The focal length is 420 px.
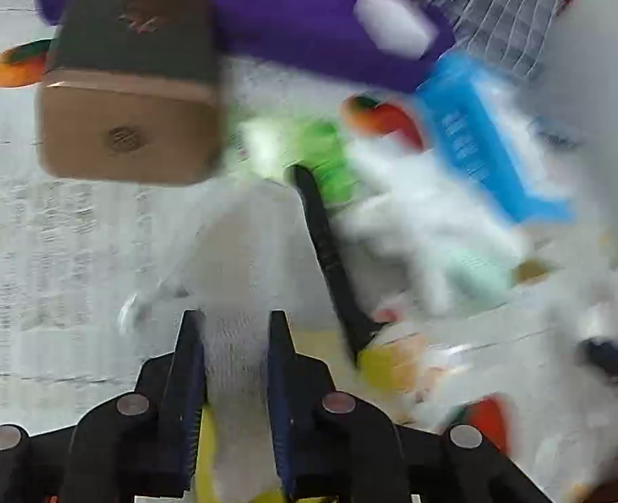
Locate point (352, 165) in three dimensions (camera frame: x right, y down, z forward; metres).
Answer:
(0.026, -0.050, 0.244)

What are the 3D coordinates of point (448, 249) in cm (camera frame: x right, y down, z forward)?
(8.3, 0.0, 23.7)

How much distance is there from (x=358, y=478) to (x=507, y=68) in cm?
61.9

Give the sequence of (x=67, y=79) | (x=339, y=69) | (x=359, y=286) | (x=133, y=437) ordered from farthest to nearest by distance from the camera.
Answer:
(x=339, y=69)
(x=359, y=286)
(x=67, y=79)
(x=133, y=437)

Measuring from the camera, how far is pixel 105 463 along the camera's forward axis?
58 millimetres

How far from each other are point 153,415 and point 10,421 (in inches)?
4.08

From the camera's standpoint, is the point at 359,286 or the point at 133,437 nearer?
the point at 133,437

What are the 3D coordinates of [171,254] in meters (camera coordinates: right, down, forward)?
(-0.064, 0.002, 0.189)

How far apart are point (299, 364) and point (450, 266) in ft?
0.55

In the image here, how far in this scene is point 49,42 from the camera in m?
0.21

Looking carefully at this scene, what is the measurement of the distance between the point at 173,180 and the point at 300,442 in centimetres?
16.1

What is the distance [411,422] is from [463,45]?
0.46 metres

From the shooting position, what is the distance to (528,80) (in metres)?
0.54

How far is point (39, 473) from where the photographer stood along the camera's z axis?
59 millimetres

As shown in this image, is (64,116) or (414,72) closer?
(64,116)

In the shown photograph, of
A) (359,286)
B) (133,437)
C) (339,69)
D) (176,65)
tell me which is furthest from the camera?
(339,69)

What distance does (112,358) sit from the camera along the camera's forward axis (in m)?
0.15

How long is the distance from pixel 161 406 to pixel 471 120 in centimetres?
29.2

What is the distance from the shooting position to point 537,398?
10.53 inches

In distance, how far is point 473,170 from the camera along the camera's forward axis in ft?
0.96

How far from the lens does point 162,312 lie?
17.5 cm

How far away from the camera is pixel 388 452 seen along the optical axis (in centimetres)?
6.9

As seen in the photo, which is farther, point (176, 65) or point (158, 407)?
point (176, 65)
